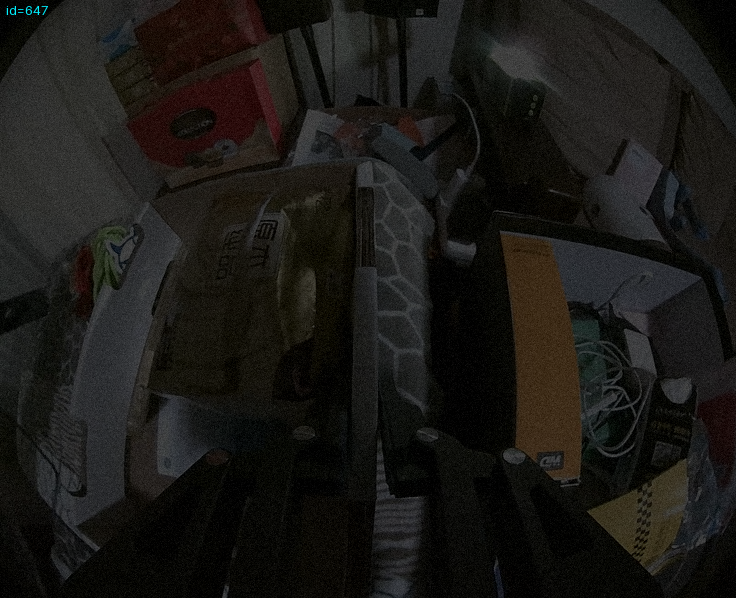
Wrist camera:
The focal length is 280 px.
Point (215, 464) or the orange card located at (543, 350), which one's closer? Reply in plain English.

It's point (215, 464).

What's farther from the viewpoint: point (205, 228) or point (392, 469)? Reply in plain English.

point (205, 228)

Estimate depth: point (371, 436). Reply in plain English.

Looks like 3.6 inches.

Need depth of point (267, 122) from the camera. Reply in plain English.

Somewhere near 18.7 inches.

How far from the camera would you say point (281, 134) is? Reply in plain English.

I'd estimate 22.5 inches.

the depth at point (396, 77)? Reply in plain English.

28.3 inches from the camera.

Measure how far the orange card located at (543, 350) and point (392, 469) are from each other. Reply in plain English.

I get 3.7 inches.

